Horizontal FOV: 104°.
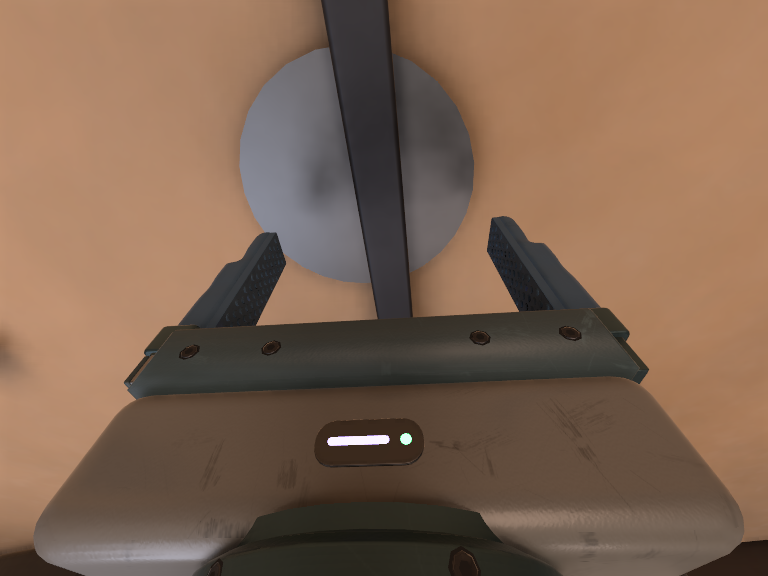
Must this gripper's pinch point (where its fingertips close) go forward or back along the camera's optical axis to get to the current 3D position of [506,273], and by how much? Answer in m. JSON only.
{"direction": "back", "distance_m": 0.026}

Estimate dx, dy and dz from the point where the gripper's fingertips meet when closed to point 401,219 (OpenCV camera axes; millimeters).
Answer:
(11, -17, 21)

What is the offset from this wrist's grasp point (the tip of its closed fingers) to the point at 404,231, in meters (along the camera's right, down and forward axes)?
(0.013, -0.010, 0.026)

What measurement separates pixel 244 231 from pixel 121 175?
8.0 cm

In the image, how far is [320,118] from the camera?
161mm

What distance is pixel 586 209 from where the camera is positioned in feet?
0.686

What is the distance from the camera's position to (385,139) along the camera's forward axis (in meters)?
0.156

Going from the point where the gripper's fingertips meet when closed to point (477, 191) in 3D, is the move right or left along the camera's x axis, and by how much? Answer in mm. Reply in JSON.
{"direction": "right", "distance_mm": 63}

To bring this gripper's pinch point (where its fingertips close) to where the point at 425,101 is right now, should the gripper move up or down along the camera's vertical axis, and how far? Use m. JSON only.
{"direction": "up", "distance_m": 0.071}

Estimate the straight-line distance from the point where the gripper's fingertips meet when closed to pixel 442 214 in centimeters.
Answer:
5.4

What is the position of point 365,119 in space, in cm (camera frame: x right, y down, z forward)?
(-0.9, -8.4, 15.0)

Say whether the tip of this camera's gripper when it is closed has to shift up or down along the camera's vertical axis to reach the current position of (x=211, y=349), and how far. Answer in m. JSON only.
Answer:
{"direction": "down", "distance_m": 0.040}

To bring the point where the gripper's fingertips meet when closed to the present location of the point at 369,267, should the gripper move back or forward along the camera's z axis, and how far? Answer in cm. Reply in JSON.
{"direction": "forward", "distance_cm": 4.3}

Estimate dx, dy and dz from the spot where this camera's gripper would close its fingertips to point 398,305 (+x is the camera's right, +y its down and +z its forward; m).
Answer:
(0.011, 0.038, 0.063)

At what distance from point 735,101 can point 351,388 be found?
0.263 meters

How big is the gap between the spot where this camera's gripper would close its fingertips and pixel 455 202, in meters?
0.059

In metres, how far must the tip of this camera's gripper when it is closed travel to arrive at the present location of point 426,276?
0.091

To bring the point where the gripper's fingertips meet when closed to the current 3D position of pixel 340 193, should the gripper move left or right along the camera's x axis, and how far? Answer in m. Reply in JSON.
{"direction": "left", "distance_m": 0.027}

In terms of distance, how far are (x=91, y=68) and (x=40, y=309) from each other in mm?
228

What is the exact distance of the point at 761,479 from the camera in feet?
1.580
